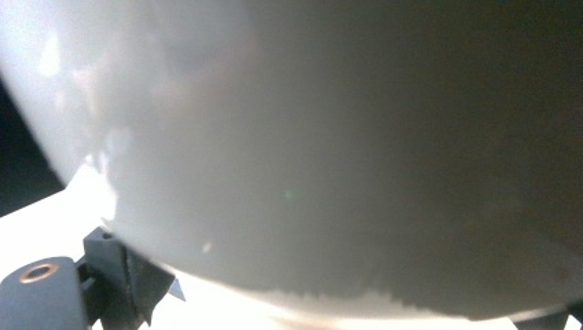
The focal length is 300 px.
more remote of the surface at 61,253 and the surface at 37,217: the surface at 37,217
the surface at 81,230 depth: 432 millimetres
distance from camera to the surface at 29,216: 459 millimetres
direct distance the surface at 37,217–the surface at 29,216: 15 millimetres
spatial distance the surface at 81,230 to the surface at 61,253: 46 millimetres
